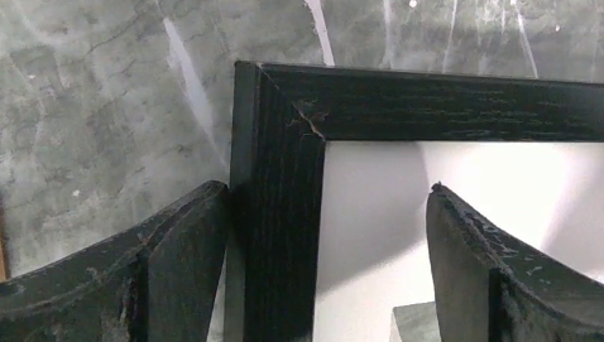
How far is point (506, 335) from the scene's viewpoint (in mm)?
77

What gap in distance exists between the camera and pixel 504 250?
0.309 ft

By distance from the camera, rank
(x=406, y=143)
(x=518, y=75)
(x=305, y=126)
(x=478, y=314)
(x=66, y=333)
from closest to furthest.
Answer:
(x=66, y=333), (x=478, y=314), (x=305, y=126), (x=406, y=143), (x=518, y=75)

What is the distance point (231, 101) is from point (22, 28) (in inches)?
2.09

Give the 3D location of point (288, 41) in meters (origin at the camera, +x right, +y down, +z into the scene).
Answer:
(-0.003, -0.037, 0.152)

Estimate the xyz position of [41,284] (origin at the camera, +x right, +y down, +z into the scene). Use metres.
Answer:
(-0.037, 0.016, 0.083)

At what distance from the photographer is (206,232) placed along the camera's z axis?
0.429ft

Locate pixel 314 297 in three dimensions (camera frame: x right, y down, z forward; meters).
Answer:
(0.003, 0.032, 0.142)

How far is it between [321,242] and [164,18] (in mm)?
72

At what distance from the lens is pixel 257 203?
13.3cm

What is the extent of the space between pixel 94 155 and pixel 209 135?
2.9 cm

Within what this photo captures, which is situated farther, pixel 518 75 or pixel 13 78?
pixel 518 75

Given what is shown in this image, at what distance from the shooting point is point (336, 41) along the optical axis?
0.515 feet

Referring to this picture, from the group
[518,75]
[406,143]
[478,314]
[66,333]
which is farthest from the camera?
[518,75]

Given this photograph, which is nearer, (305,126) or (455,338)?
(455,338)

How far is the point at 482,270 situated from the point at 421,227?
73 millimetres

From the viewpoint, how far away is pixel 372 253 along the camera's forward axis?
0.158m

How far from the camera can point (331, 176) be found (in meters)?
0.147

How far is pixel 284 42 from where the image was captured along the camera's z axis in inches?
5.99

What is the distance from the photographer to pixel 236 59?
0.149 metres

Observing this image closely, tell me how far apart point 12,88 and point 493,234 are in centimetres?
11.5

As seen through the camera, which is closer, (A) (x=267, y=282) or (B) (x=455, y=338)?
(B) (x=455, y=338)
